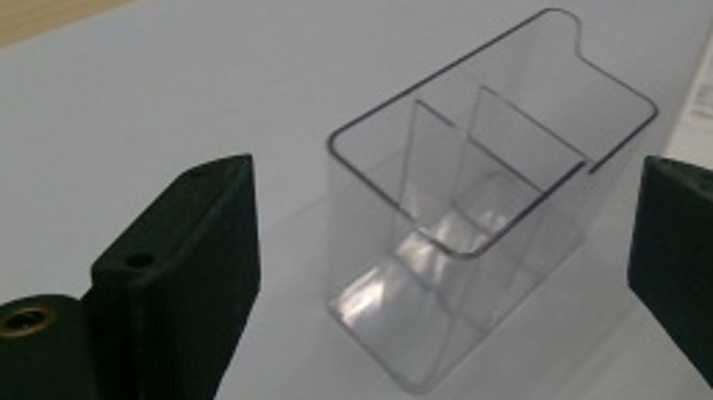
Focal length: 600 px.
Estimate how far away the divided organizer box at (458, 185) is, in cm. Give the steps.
Actual span: about 14.9 cm
Endpoints: (332, 312), (583, 61)
Span in pixels = sqrt((583 - 332)^2 + (312 - 61)^2) = 355 px
Distance = focal length * actual span / span in pixels = 600 * 14.9 / 355 = 25.2 cm
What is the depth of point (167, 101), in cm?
33.3
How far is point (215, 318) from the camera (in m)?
0.083
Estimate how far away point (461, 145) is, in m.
0.231
